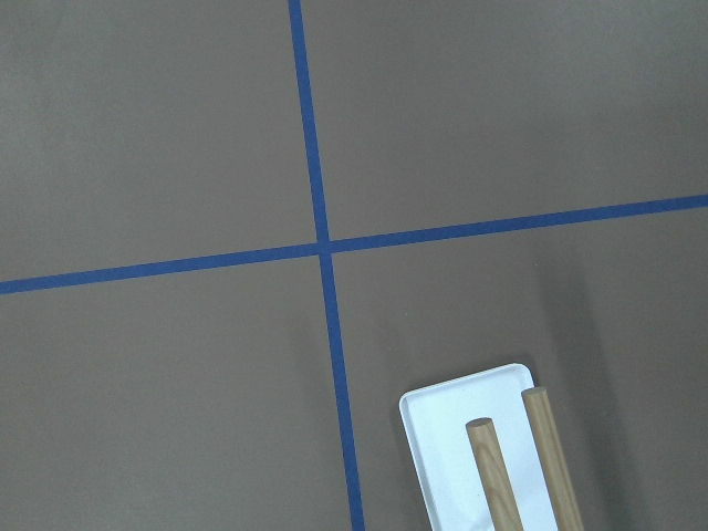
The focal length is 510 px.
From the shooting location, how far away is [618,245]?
1.357ft

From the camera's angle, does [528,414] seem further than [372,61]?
No

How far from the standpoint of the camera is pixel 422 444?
40.4cm

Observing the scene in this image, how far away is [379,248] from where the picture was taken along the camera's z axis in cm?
41.4

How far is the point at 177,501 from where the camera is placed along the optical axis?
403 millimetres

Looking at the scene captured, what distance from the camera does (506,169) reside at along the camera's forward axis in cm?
41.8

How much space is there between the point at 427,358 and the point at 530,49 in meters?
0.267

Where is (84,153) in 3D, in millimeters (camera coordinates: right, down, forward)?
(-220, -94, 419)

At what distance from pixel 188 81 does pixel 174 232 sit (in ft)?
0.412

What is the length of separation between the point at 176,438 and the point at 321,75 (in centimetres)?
31.4

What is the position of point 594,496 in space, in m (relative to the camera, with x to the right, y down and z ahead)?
(0.188, 0.178, 0.402)

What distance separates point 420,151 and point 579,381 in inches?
8.77

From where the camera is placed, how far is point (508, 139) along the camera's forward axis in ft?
1.375

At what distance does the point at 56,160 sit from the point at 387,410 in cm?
33.6

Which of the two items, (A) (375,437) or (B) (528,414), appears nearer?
(B) (528,414)

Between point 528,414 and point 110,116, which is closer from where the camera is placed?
point 528,414

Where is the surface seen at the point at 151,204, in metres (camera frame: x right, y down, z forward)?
(-0.165, -0.052, 0.417)

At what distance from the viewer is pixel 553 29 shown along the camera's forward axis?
1.392 feet

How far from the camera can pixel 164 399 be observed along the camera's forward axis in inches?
16.05

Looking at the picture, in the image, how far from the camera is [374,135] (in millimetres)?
420

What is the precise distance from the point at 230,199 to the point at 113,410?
192 mm
